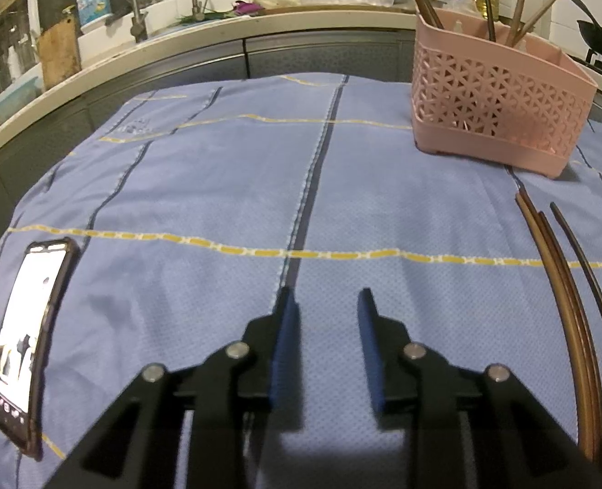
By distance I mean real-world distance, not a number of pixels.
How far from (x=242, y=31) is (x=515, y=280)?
600 mm

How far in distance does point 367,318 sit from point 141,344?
0.356ft

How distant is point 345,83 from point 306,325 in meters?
0.334

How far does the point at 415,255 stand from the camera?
14.2 centimetres

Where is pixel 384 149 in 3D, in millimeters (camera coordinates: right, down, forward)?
(66, -76, 210)

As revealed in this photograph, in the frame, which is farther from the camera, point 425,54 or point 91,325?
point 425,54

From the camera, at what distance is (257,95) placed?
0.312 m

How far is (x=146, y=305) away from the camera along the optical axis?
132 millimetres

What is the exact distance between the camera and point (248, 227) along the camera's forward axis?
0.163 m

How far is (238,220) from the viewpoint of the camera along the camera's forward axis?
16.8 centimetres

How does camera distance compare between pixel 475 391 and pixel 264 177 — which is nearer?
pixel 475 391

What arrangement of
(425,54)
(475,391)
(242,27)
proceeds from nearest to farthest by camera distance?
(475,391) → (425,54) → (242,27)

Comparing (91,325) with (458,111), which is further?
(458,111)

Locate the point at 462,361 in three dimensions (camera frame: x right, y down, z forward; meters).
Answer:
(0.070, 0.053, 0.103)

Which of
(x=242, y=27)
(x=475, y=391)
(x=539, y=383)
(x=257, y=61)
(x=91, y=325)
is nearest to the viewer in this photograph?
(x=475, y=391)

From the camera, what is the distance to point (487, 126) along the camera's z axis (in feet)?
0.559

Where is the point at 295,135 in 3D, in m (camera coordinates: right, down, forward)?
(-0.005, -0.092, 0.229)

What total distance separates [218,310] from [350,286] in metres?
0.065

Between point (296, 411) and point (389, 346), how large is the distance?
0.159 feet

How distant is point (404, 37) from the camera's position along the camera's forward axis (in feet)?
1.707

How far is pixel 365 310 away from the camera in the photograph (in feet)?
0.345

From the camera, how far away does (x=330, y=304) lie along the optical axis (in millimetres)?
129

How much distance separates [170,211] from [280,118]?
146 mm
